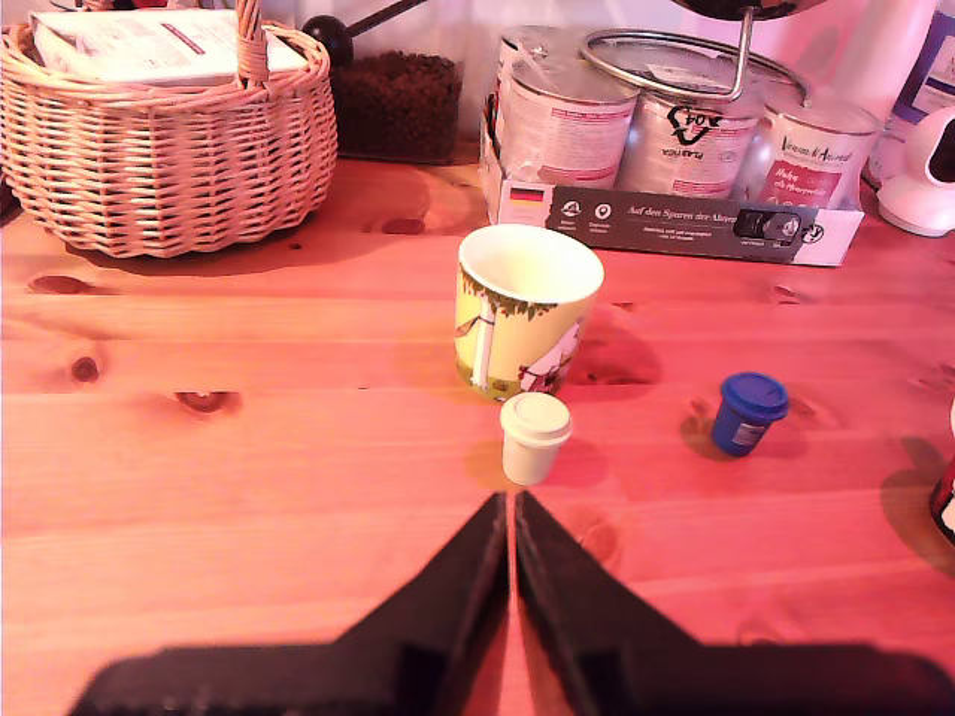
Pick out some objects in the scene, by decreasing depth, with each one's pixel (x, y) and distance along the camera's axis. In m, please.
- coffee bean container: [399, 99]; 0.608 m
- white box: [620, 220]; 0.547 m
- tin can: [812, 154]; 0.522 m
- tin can: [673, 146]; 0.517 m
- tin can: [567, 121]; 0.499 m
- yellow paper cup: [520, 252]; 0.412 m
- wicker basket: [114, 169]; 0.398 m
- small blue cup: [751, 402]; 0.361 m
- small white cup: [536, 425]; 0.326 m

